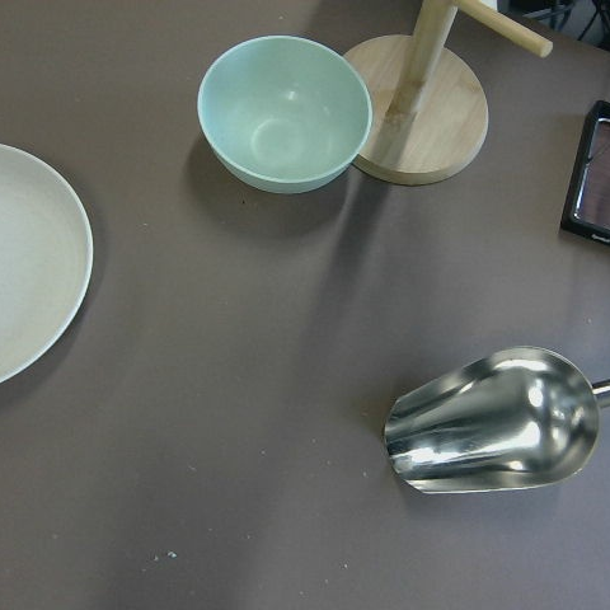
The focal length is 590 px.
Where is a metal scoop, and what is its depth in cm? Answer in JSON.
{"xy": [506, 422], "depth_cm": 42.4}
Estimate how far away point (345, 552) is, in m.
0.410
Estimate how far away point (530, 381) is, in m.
0.429
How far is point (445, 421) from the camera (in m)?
0.425
